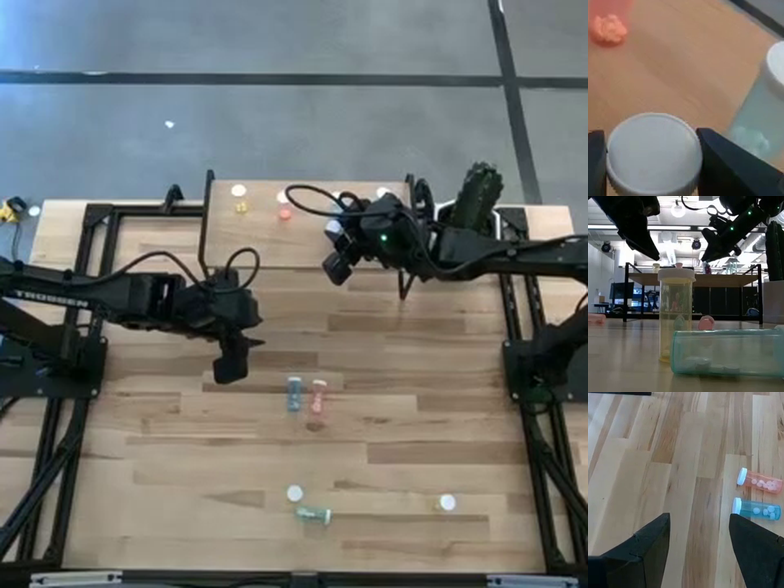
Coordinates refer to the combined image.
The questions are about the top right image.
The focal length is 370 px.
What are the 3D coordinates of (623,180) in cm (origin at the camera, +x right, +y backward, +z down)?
(-1.6, -9.3, 2.1)

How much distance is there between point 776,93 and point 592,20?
11.3cm

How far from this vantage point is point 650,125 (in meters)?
0.104

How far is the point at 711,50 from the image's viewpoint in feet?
0.727

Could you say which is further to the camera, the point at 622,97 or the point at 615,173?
the point at 622,97

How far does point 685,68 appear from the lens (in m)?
0.208

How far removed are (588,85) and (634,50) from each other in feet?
0.120

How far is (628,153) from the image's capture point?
0.321 ft

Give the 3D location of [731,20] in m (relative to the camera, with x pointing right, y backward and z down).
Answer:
(0.027, -0.243, -0.049)

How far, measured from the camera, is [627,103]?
0.606 feet

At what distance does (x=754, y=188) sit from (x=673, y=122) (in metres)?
0.037

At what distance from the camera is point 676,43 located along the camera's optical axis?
0.219 metres

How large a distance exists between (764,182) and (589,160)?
0.120ft

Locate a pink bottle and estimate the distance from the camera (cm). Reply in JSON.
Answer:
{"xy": [653, 156], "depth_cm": 9.8}

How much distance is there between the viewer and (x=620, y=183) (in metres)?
0.093

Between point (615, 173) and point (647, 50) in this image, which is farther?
point (647, 50)

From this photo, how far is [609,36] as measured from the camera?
0.655 ft
